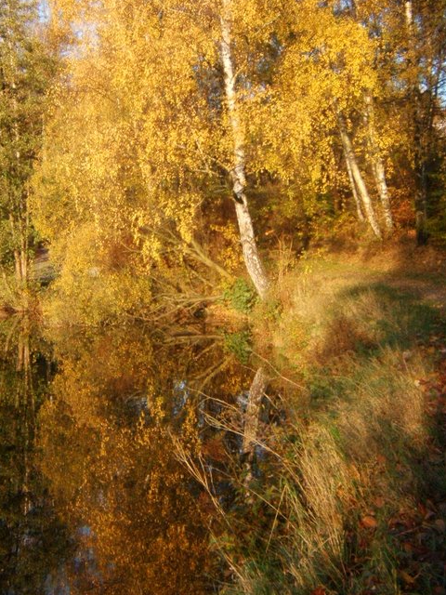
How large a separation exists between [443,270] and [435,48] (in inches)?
196

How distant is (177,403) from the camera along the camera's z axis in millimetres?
13346

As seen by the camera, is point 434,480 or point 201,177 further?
point 201,177

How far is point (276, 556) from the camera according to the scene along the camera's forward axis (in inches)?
263

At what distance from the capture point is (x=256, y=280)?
1627 centimetres

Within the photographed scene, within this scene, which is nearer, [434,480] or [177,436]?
[434,480]

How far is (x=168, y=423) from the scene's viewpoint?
1210cm

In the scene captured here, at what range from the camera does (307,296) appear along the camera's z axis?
1469cm

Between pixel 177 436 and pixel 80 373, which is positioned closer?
pixel 177 436

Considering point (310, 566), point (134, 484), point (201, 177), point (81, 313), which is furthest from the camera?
point (81, 313)

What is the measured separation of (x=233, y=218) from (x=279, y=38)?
5.64m

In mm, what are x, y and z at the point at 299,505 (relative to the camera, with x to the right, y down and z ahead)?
(682, 1850, 6632)

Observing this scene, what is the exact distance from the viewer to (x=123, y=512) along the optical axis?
894cm

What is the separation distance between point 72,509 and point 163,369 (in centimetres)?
677

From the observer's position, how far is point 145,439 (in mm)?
11438

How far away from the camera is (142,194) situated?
1645 centimetres

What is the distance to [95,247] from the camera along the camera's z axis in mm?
20018

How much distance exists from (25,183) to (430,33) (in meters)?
14.6

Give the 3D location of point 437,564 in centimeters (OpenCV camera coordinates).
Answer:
(150, 187, 525)

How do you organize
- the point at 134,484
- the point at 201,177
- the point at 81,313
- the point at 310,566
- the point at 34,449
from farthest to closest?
the point at 81,313
the point at 201,177
the point at 34,449
the point at 134,484
the point at 310,566

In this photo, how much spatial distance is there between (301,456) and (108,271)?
1327 cm

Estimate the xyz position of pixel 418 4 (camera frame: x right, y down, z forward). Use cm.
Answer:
(441, -661, 1647)

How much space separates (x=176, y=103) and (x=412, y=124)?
619cm
